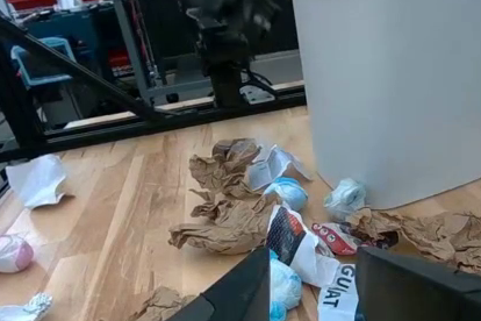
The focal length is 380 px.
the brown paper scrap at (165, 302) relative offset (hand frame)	Left 0.105 m; down 0.140 m; forward 0.171 m.
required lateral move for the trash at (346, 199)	Right.
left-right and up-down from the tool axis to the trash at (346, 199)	Right 0.056 m; down 0.074 m.
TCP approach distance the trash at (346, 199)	0.244 m.
